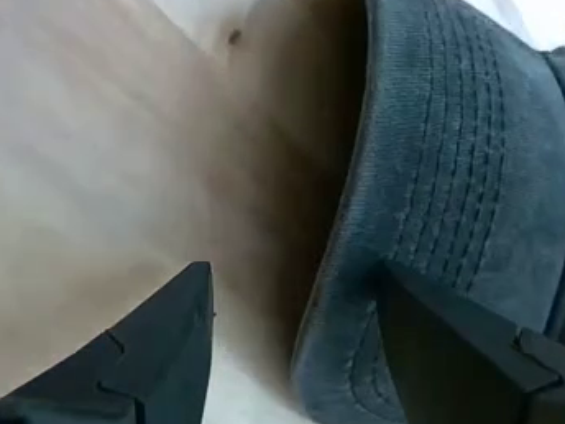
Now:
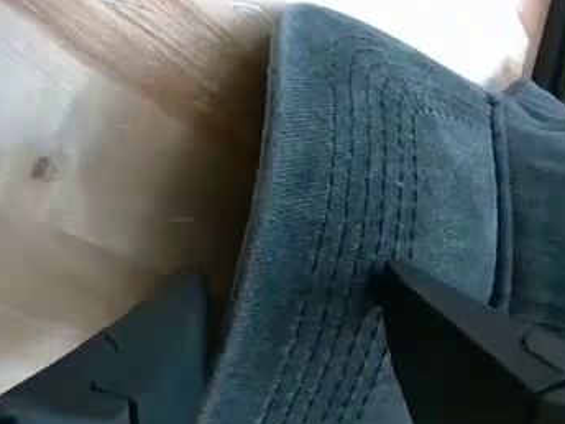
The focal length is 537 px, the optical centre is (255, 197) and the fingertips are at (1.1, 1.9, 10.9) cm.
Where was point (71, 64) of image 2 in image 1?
out of view
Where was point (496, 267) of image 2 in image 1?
out of view
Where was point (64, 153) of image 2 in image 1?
[249, 31]
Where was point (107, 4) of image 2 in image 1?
out of view
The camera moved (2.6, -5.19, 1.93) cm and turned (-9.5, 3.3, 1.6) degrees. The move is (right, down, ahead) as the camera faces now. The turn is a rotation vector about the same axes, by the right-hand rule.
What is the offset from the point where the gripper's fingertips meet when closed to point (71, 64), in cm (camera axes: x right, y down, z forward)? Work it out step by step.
Match in image 1: out of view, so can't triangulate
Depth ≈ 9.9 cm
Right of the camera = (x - centre x) * depth / focal length = (71 - 255) * 9.9 / 537 = -3.4 cm
Down from the camera = (y - centre y) * depth / focal length = (64 - 197) * 9.9 / 537 = -2.5 cm
From the fingertips = (right, down, depth) - fingertips = (-3.4, -2.5, 9.9) - (1.1, 1.9, 10.9) = (-4.5, -4.4, -1.0) cm
Between the fingers? no
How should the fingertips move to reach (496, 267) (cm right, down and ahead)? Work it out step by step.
Match in image 1: out of view, so can't triangulate
Depth ≈ 12.8 cm
Right of the camera = (x - centre x) * depth / focal length = (496 - 255) * 12.8 / 537 = 5.7 cm
Down from the camera = (y - centre y) * depth / focal length = (267 - 197) * 12.8 / 537 = 1.7 cm
From the fingertips = (right, down, depth) - fingertips = (5.7, 1.7, 12.8) - (1.1, 1.9, 10.9) = (4.6, -0.2, 1.9) cm
Between the fingers? no
